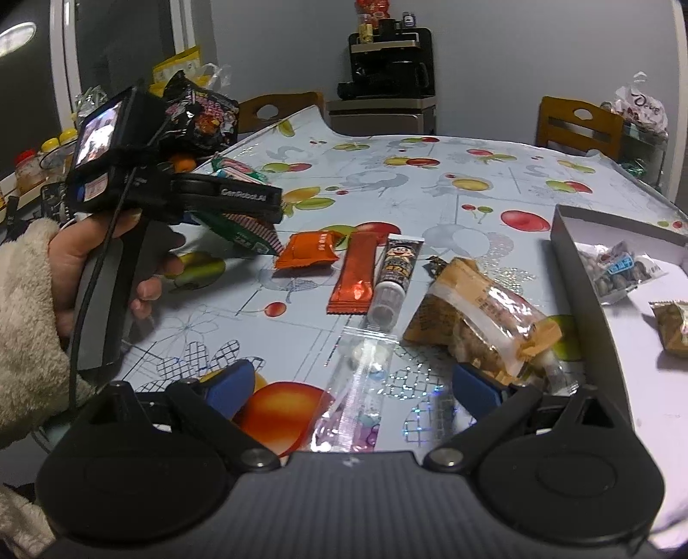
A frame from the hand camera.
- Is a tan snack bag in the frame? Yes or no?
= Yes
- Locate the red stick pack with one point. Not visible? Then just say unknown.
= (354,275)
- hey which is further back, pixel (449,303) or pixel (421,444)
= pixel (449,303)
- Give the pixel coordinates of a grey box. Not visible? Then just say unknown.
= (567,240)
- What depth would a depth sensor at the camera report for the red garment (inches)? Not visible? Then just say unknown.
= unknown
